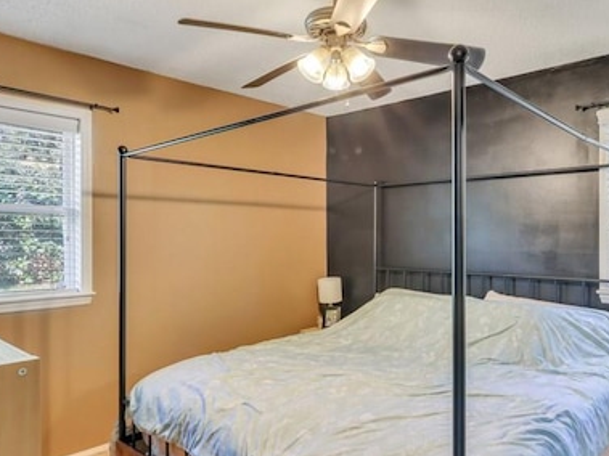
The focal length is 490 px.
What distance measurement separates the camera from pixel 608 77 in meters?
2.85

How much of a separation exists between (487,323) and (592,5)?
5.85ft

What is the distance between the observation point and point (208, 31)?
2.79 metres

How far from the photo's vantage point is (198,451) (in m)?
1.93

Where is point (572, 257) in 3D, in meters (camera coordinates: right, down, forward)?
(1.74, 0.19, 2.97)

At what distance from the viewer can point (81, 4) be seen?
2.57 meters

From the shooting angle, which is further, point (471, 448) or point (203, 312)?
point (203, 312)

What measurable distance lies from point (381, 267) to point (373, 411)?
2275mm

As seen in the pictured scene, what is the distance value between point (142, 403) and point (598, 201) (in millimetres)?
2814

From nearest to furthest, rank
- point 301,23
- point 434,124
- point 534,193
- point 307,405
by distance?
point 307,405
point 301,23
point 534,193
point 434,124

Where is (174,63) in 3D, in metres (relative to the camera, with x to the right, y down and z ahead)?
(-0.82, -1.05, 3.32)

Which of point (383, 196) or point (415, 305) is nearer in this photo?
point (415, 305)

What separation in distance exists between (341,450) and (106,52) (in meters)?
2.74

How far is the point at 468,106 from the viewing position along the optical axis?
139 inches

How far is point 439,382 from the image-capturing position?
2.26 m

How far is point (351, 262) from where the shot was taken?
14.2 ft

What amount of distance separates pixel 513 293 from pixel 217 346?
2.20 m

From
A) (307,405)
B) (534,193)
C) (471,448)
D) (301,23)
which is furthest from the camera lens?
(534,193)

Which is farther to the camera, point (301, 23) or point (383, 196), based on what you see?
point (383, 196)

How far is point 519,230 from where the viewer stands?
10.6 ft

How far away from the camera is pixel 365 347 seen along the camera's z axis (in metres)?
3.07

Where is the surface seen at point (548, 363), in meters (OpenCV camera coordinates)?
(1.33, 0.74, 2.48)

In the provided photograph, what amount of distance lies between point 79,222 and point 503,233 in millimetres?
2779
